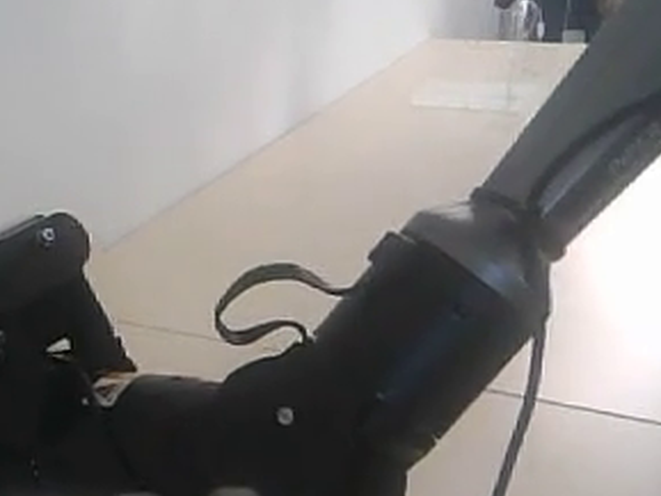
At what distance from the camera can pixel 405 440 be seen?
41.7 cm

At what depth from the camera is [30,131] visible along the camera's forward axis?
1.11 meters

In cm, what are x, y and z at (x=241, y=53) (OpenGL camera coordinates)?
(-11.9, 25.7, -150.4)

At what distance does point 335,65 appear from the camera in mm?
1803

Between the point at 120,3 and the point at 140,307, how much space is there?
0.33 metres

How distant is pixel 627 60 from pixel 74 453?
0.875 ft

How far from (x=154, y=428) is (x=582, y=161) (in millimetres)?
194

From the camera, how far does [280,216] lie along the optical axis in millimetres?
1400

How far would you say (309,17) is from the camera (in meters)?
1.68

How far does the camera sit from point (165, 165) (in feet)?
4.51

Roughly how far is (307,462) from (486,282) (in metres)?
0.09

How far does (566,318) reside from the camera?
112.8 cm

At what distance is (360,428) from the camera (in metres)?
0.41

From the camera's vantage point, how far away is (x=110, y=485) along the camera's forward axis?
18.09 inches

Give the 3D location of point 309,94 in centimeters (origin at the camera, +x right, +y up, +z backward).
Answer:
(-3.3, 23.2, -173.7)

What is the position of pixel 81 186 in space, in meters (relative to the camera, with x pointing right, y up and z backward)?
(-0.270, 0.068, -1.208)

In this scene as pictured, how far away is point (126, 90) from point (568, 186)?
90.0 cm

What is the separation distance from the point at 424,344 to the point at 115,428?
13.8 cm
